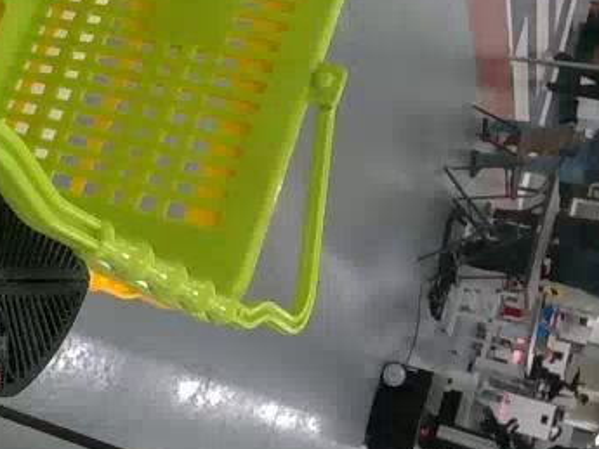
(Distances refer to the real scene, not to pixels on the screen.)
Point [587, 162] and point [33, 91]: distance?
approx 16.4 feet

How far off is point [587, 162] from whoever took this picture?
Roughly 16.0 feet.

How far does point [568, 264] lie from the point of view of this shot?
Around 17.5 feet.

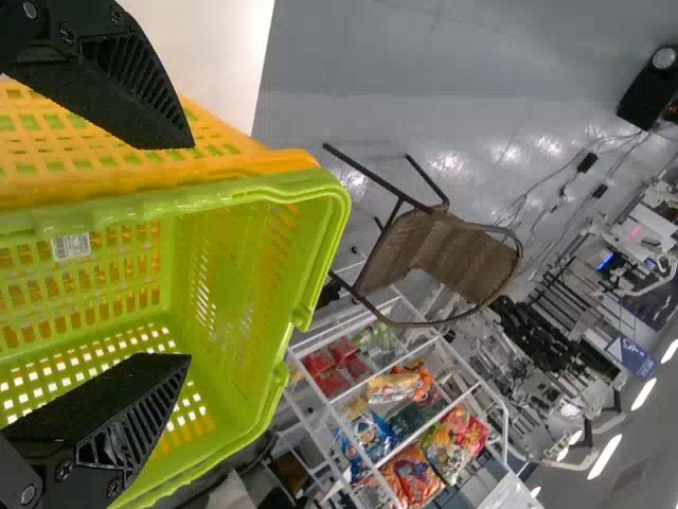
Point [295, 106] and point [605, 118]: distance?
approx 10.6 feet

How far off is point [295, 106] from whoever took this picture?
Roughly 4.6 feet.

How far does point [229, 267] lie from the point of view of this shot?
Around 1.2 feet.

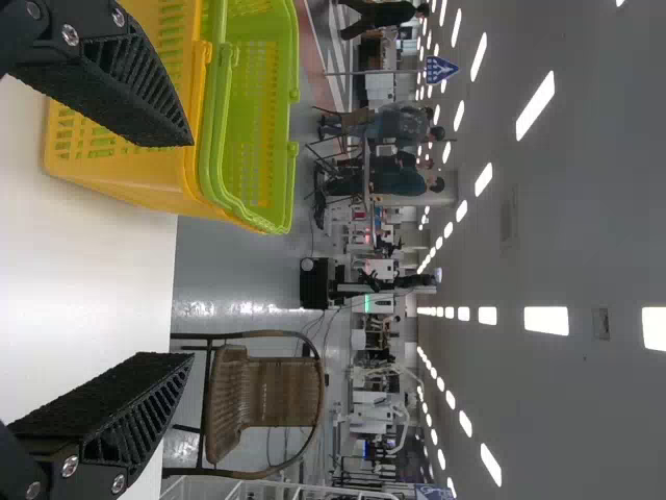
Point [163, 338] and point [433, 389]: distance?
approx 25.7 feet

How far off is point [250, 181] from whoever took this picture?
Roughly 2.0 feet.

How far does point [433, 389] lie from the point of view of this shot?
Around 25.5 feet.

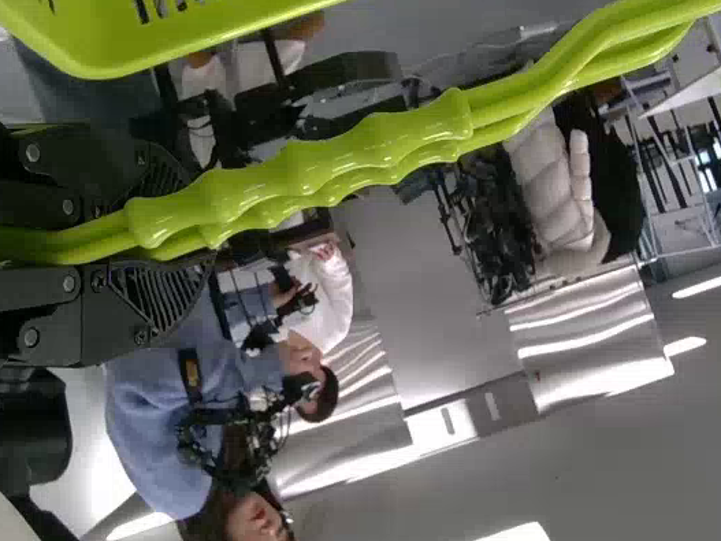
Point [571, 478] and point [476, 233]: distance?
approx 5.4 feet

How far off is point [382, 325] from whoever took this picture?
Roughly 16.8 feet.

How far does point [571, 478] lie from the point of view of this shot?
Around 11.0 feet.

